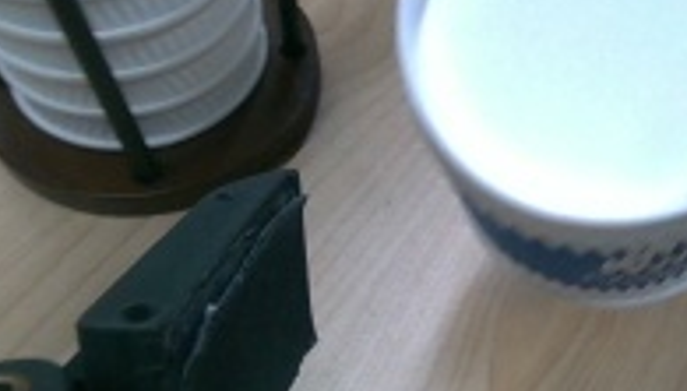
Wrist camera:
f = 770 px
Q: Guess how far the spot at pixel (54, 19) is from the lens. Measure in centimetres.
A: 19.0 centimetres
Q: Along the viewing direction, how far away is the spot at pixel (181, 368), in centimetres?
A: 7.2 centimetres
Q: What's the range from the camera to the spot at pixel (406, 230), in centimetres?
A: 24.0 centimetres
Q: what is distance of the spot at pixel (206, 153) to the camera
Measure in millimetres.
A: 247 millimetres
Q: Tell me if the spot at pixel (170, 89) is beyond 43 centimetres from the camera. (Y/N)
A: N
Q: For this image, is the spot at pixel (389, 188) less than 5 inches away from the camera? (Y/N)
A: N
